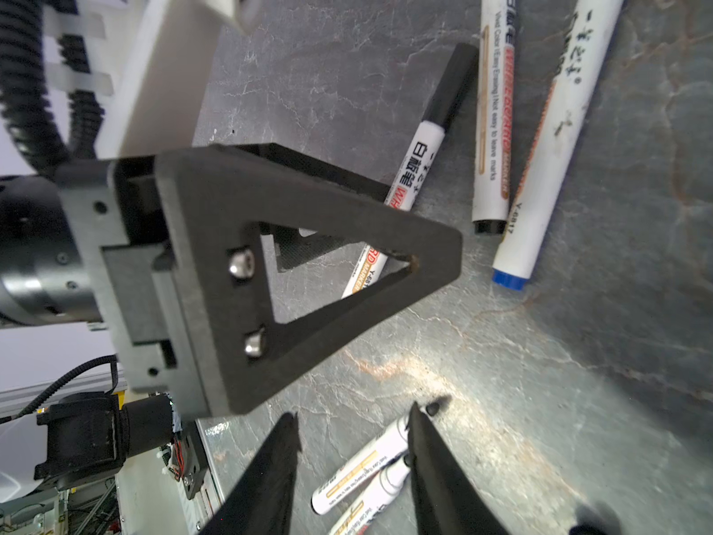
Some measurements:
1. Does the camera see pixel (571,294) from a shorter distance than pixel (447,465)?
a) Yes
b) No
b) No
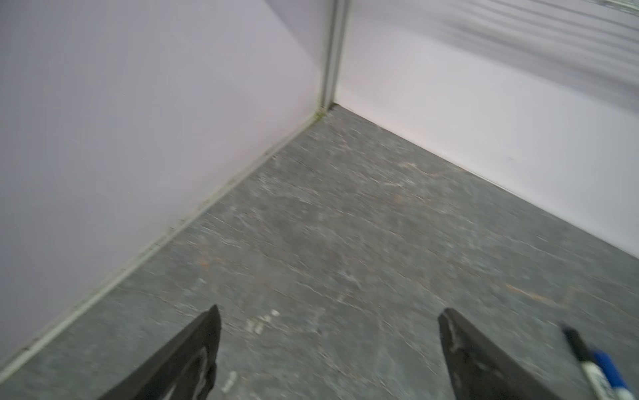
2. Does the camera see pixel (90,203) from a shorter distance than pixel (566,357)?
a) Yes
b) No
a) Yes
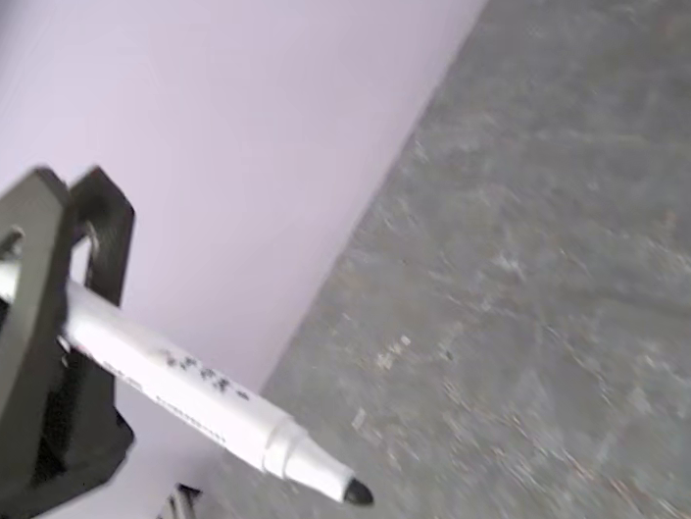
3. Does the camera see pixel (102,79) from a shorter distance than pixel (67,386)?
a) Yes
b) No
b) No
